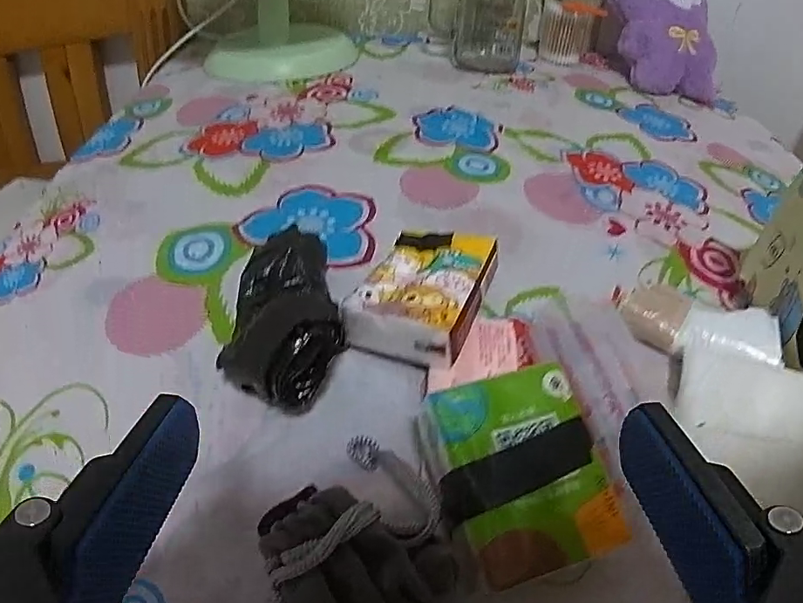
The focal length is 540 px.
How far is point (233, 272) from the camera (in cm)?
28.0
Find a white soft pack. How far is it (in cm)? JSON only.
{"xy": [747, 408], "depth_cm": 19.0}
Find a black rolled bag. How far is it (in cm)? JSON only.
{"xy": [285, 325], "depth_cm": 19.2}
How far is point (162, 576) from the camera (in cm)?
14.8
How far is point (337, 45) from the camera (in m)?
0.55
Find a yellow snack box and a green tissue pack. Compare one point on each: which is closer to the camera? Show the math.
Yellow snack box: at (433, 295), depth: about 22.7 cm
Green tissue pack: at (525, 469), depth: about 16.2 cm
Compare the depths: 16.2 < 22.7
Closer: green tissue pack
